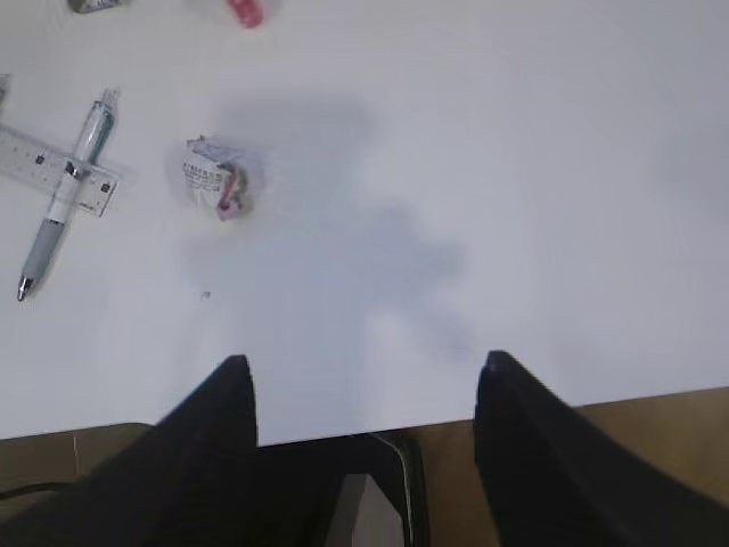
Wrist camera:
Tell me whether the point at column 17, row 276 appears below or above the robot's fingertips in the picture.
above
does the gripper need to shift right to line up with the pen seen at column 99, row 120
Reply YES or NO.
NO
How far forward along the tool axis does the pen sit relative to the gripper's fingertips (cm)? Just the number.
27.8
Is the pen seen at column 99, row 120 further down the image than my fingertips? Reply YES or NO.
NO
